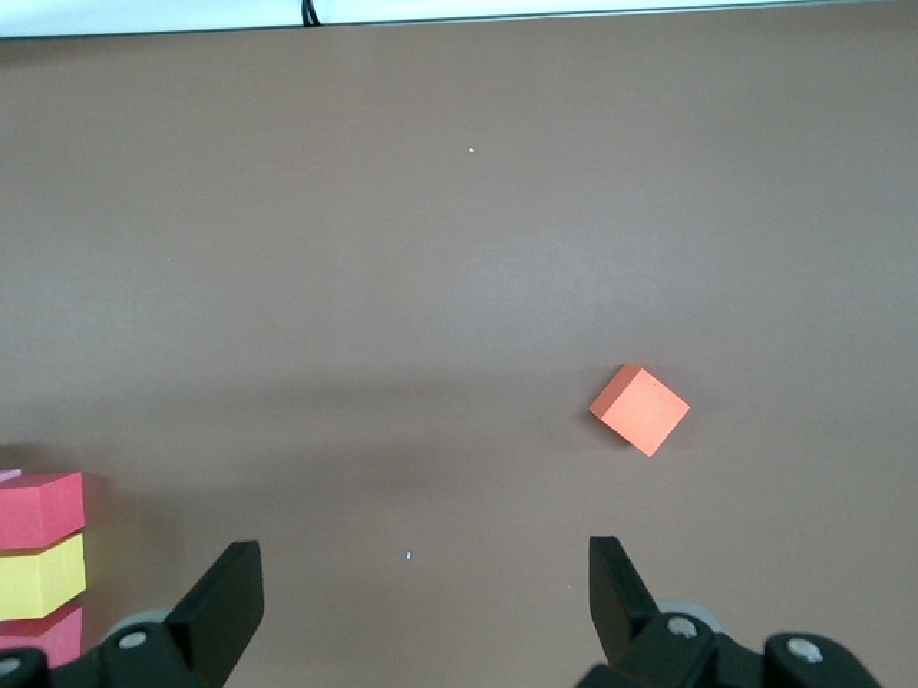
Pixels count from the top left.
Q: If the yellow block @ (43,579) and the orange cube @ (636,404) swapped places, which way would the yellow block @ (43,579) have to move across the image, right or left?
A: Right
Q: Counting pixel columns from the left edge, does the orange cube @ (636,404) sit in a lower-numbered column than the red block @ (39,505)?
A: No
